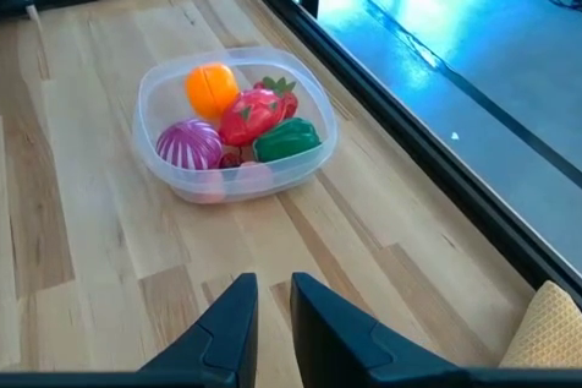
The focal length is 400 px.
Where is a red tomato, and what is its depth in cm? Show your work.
Location: (253, 114)
Edge pixels: (220, 136), (277, 95)
Size in pixels = √((277 − 220)² + (136 − 95)²) = 70 px
Real size ≈ 6.2 cm
Distance from the camera = focal length × real size ÷ size in pixels = 400 × 6.2 ÷ 70 = 35.4 cm
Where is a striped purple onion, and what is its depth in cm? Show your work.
Location: (188, 141)
Edge pixels: (157, 143), (220, 143)
Size in pixels = 220 − 157 = 63 px
Real size ≈ 5.6 cm
Distance from the camera = focal length × real size ÷ size in pixels = 400 × 5.6 ÷ 63 = 35.6 cm
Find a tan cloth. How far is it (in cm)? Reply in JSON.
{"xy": [558, 342], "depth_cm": 24.8}
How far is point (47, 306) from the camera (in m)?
0.291
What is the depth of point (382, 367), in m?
0.059
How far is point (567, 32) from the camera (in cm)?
224.0
